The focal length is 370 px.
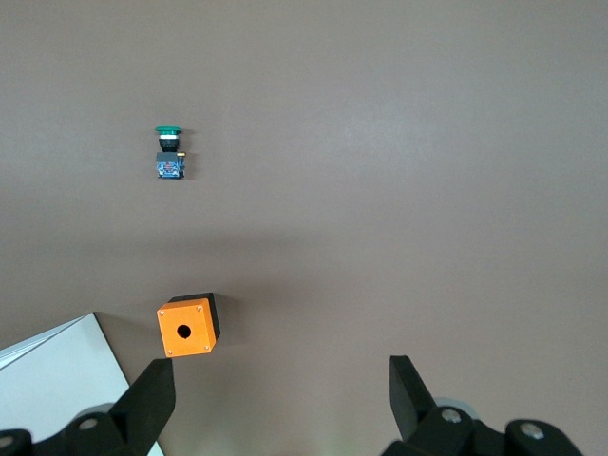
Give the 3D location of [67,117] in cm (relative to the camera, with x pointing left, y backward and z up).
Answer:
(38.1, -58.2, 17.9)

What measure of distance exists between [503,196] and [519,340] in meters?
0.251

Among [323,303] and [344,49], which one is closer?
[344,49]

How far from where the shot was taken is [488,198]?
0.589m

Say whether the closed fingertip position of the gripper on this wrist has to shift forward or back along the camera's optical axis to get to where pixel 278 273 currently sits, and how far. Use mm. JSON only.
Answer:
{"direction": "forward", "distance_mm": 451}

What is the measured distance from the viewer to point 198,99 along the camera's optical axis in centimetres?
57.4

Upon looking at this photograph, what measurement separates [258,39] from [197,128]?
6.56 inches

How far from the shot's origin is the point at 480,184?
58.6 centimetres

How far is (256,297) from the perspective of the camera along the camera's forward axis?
62.2 cm

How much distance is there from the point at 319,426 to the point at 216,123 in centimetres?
55.3

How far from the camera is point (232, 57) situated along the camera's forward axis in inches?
22.20

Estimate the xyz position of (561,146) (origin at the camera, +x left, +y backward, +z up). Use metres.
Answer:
(-0.403, -0.574, 0.131)

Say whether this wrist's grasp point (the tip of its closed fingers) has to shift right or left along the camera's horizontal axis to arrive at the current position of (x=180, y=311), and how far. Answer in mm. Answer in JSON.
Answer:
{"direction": "left", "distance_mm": 181}

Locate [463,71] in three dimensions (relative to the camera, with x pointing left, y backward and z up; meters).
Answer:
(-0.241, -0.560, 0.242)

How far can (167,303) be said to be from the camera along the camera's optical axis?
588 mm

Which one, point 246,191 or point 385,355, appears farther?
point 385,355

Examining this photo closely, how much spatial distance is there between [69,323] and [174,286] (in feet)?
0.616

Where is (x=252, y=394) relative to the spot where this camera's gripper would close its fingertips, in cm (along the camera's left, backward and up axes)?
(8.5, -48.6, -23.3)

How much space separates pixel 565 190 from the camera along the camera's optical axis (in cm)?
58.4

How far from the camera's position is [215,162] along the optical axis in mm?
589

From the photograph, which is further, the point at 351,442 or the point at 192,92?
the point at 351,442

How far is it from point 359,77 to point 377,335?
16.65 inches

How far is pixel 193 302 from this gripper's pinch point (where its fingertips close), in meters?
0.448

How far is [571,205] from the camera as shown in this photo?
0.588m

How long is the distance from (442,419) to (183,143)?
1.867ft
